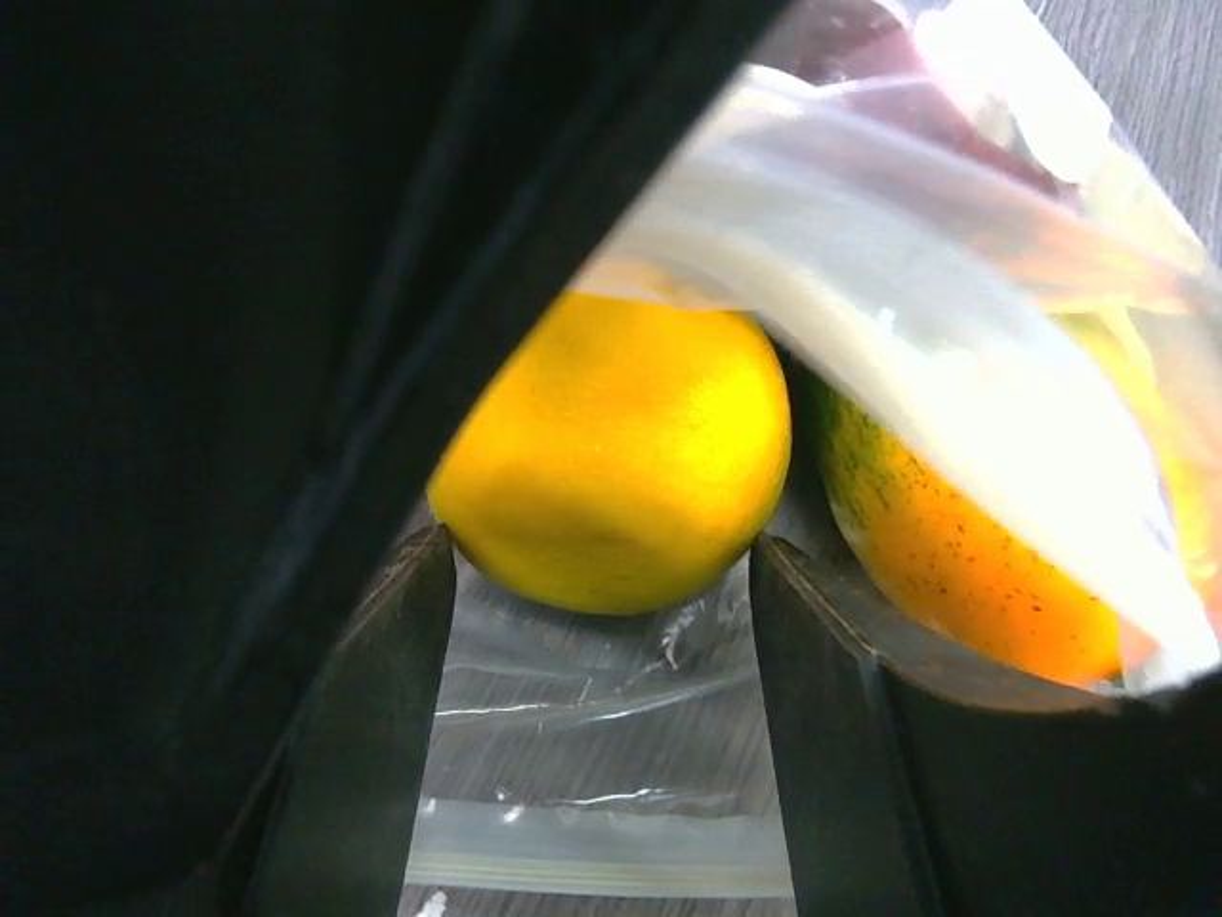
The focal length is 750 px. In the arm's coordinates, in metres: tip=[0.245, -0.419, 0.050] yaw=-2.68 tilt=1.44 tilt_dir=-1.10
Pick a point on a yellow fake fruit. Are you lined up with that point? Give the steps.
Yellow fake fruit: at (613, 472)
Spot straight below the gripper: (600, 546)
Gap right in the image ≈ 0.003 m
Gap up in the image ≈ 0.002 m
Image right, in the arm's axes = (cos(yaw), sin(yaw)) = (cos(-2.68), sin(-2.68)) = (-0.895, -0.445)
Image up, in the arm's axes = (-sin(yaw), cos(yaw)) = (0.445, -0.895)
Move = gap right × image right + gap up × image up = 0.003 × (-0.895, -0.445) + 0.002 × (0.445, -0.895) = (-0.002, -0.003) m
Target = tip + move = (0.245, -0.419) + (-0.002, -0.003) = (0.243, -0.422) m
Length of the move = √((-0.002)² + (-0.003)²) = 0.004 m
Lined up (within 0.02 m)? 0.004 < 0.02, so yes
